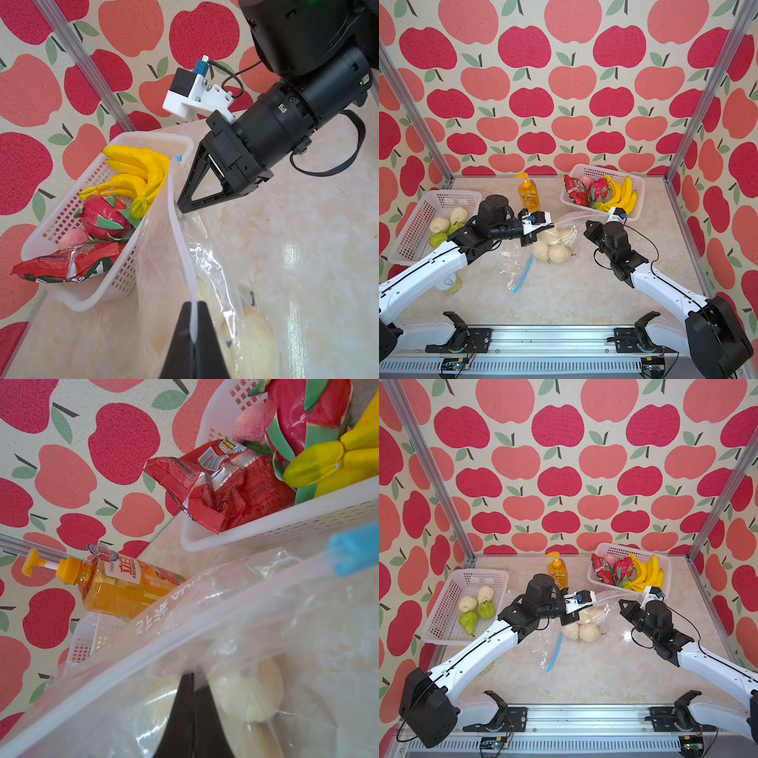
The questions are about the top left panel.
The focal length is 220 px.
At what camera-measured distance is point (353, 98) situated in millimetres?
144

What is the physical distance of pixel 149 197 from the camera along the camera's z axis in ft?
1.398

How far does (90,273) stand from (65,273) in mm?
40

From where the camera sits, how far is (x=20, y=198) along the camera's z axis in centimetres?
51.6

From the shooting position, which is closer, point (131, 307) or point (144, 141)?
point (131, 307)

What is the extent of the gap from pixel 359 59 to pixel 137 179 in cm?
44.0

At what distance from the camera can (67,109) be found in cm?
64.1

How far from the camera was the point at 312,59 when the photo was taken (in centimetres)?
12.7

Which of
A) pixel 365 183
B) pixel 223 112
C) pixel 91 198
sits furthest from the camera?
pixel 91 198

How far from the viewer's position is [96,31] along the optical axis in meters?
0.624

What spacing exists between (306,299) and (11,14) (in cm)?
83.1

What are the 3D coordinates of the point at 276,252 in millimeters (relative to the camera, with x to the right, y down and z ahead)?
(145, 97, 363)

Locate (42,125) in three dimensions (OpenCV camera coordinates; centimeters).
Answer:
(-38.0, -15.6, 57.7)

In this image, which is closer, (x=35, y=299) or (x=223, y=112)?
(x=223, y=112)

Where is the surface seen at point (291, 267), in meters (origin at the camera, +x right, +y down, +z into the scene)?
(0.160, 0.114, 0.341)

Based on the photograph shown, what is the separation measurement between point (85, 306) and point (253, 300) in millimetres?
246

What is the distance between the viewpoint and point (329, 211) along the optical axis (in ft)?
1.201

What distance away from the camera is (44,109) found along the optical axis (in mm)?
584

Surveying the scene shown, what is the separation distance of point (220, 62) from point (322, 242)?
1.647 ft

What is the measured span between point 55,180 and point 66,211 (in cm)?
12.9

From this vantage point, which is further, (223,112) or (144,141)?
(144,141)

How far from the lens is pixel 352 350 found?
0.860 ft

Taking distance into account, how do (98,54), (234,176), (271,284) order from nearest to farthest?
1. (234,176)
2. (271,284)
3. (98,54)
